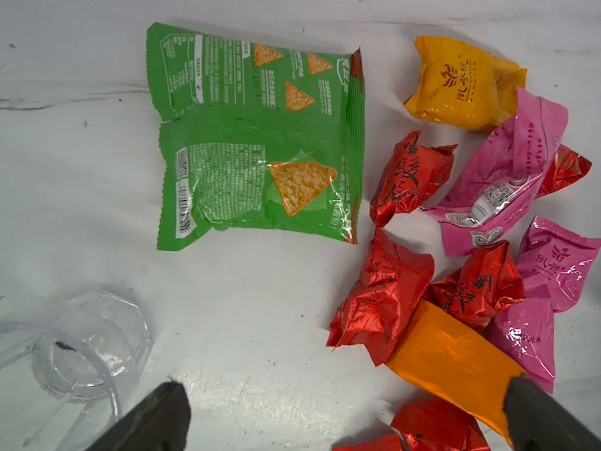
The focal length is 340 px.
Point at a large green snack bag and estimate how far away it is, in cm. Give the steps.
Position in the image: (260, 109)
Endpoints: (159, 136), (364, 129)
Size in pixels = √((364 - 159)² + (136 - 129)²) = 205 px
Actual size ≈ 13.3 cm
Depth = focal length · actual size / size in pixels = 340 · 13.3 / 205 = 22.1 cm
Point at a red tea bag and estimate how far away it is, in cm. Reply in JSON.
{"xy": [417, 170], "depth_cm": 22.6}
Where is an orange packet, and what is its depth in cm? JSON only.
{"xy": [471, 82], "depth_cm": 25.0}
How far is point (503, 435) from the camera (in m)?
0.24
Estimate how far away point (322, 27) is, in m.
0.26
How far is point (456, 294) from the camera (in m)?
0.26
